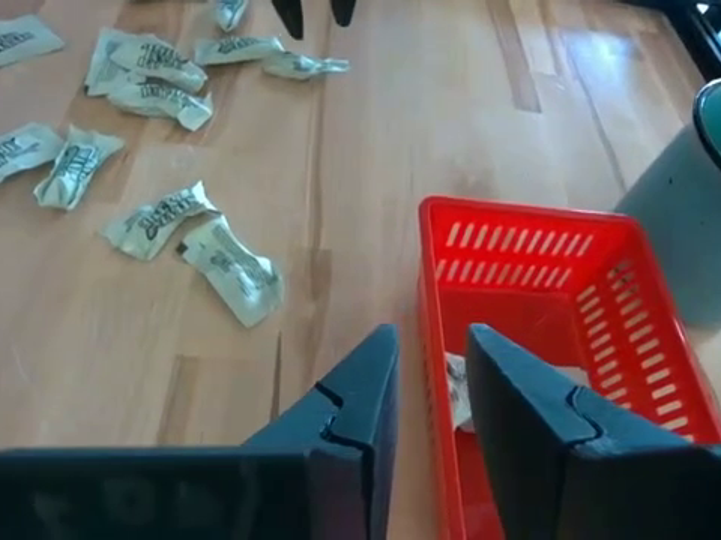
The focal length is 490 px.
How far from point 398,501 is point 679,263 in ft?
0.607

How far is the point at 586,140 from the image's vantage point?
0.349m

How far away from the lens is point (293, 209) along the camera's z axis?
274 millimetres

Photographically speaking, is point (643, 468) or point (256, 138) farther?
point (256, 138)

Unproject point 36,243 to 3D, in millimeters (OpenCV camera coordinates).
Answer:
(-152, -12, 240)

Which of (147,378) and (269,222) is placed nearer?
(147,378)

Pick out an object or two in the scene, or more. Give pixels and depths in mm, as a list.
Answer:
- basket (520, 218): 224 mm

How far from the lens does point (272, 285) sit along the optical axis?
244 millimetres

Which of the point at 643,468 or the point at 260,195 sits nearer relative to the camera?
the point at 643,468

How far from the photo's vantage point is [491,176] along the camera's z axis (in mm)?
312

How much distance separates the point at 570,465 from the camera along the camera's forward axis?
6.1 cm

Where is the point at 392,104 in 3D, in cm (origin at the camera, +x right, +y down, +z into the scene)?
(2.3, -11.4, 33.6)

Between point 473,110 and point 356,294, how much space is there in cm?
18.0

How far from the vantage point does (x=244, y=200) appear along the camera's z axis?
0.893 feet

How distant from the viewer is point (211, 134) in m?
0.294

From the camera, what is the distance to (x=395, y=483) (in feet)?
0.671

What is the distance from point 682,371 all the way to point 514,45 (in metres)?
0.312

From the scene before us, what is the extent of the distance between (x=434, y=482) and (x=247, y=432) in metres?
0.082
